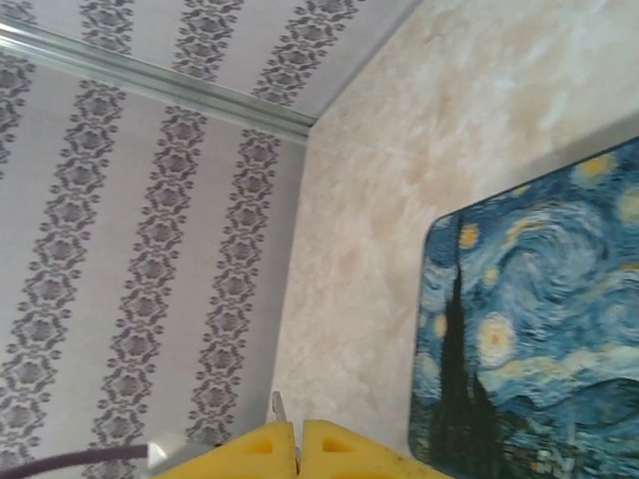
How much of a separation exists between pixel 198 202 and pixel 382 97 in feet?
1.200

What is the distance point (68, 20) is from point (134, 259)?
362 millimetres

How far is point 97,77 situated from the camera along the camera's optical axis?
0.770m

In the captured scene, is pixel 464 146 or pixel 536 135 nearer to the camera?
pixel 536 135

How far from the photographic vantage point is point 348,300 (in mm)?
529

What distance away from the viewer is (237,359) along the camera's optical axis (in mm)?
761

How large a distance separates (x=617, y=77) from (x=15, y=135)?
2.486 ft

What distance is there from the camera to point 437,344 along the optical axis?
0.797 ft

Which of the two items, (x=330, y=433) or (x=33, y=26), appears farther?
(x=33, y=26)

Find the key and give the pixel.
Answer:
(276,404)

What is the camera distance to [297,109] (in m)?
0.853

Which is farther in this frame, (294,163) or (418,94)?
(294,163)

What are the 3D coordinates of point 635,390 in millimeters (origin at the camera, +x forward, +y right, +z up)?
(148, 96, -46)

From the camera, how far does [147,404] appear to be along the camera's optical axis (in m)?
0.696

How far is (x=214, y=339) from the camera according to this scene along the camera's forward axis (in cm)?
75.5

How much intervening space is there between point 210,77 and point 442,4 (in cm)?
43.0

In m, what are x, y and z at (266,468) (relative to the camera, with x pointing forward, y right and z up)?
(0.071, -0.008, -0.035)

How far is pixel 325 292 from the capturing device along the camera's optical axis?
596 mm
